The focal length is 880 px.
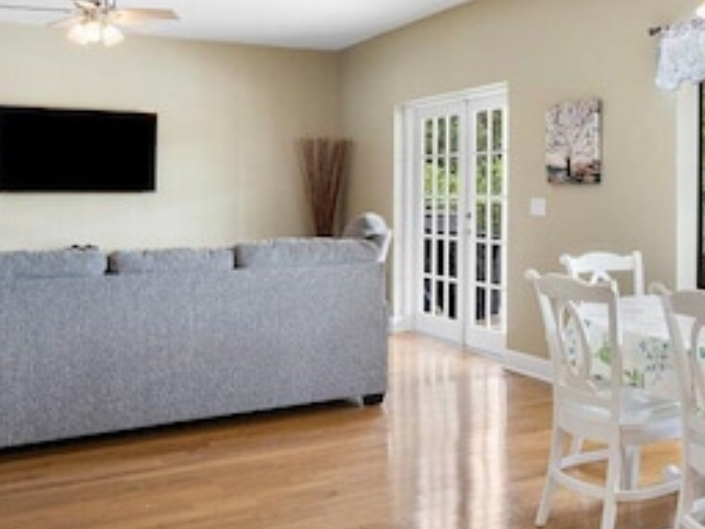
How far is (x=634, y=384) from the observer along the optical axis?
2944mm

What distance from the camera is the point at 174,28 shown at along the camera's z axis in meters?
7.61

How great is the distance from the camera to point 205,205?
8184mm

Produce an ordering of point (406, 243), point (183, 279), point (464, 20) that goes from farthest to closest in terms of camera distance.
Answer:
point (406, 243), point (464, 20), point (183, 279)

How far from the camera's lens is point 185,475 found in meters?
3.98

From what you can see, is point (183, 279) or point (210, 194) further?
point (210, 194)

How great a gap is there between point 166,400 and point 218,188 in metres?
3.88

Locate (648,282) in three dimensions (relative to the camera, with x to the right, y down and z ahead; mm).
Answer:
(1625, 100, 4656)

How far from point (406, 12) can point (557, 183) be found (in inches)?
83.9

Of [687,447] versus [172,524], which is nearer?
[687,447]

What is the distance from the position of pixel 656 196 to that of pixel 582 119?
0.78 metres

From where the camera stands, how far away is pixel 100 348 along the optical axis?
443 centimetres

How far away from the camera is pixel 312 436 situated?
4.46 metres

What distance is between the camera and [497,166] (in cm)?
625

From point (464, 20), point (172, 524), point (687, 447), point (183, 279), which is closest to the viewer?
point (687, 447)

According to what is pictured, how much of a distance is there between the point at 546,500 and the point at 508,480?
0.53 m

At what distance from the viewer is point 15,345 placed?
428 centimetres

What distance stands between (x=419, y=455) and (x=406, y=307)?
3.60 meters

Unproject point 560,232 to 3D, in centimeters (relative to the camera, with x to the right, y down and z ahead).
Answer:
(131, -20, 540)

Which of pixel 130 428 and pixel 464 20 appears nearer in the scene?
pixel 130 428

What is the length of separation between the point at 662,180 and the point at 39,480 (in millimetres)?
3252

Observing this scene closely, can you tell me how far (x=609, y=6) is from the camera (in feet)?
15.8

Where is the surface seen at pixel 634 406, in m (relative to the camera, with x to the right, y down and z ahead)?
(0.99, 0.50, 3.01)
